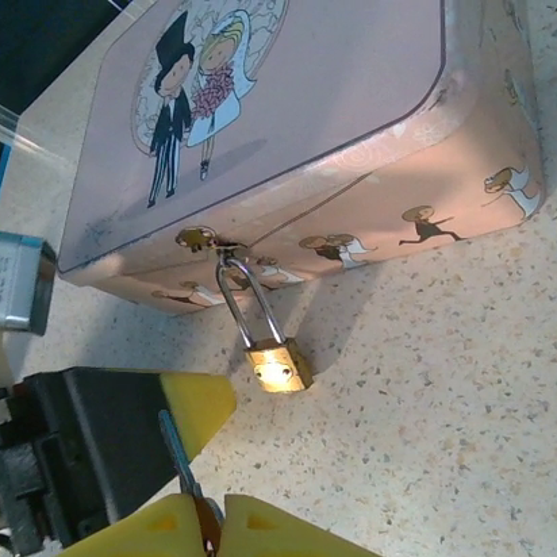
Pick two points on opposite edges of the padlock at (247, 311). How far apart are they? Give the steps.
Actual span ≈ 7.5 cm
Edge pixels: (218, 262), (294, 391)
Span in pixels = √((294 − 218)² + (391 − 262)²) = 150 px
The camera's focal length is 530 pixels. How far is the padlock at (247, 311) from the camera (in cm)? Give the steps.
Distance = focal length × actual span ÷ span in pixels = 530 × 7.5 ÷ 150 = 26.5 cm
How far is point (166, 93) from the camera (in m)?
0.283
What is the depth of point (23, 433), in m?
0.208
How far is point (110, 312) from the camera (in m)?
0.437
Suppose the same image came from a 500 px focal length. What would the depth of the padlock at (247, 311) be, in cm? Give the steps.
Distance = focal length × actual span ÷ span in pixels = 500 × 7.5 ÷ 150 = 25.0 cm
